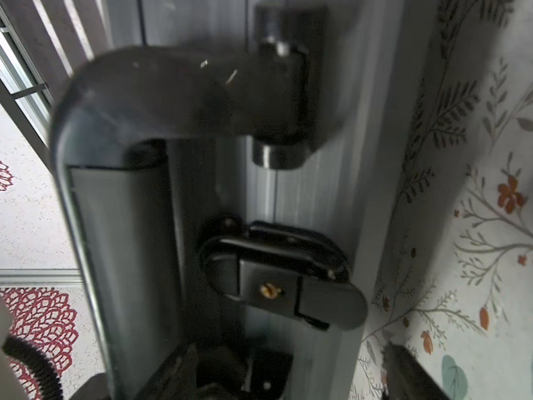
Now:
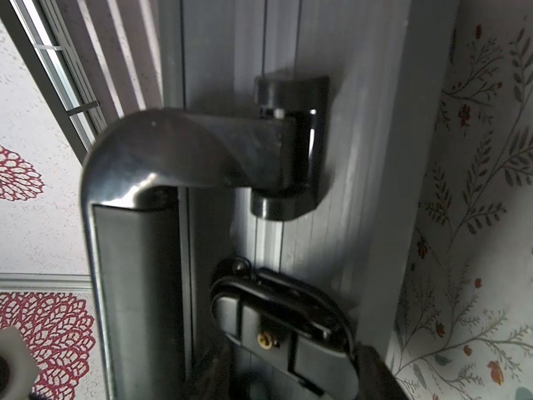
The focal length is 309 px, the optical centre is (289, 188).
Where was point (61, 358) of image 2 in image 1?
[44, 352]
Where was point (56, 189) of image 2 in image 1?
[26, 181]
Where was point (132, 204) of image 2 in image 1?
moved
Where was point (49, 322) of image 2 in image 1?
[31, 317]
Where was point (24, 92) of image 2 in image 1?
out of view
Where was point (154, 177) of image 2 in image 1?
moved
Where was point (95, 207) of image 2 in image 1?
moved
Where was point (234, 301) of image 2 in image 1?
moved
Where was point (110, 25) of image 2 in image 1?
[61, 5]
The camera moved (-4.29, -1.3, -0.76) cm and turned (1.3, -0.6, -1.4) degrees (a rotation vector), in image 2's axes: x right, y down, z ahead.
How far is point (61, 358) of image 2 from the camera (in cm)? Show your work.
In image 1: (44, 352)
Lens distortion: small, but non-square pixels can throw off triangulation
Depth ≈ 78.1 cm
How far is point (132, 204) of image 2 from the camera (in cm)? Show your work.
In image 1: it moved, so can't triangulate
Depth ≈ 8.4 cm
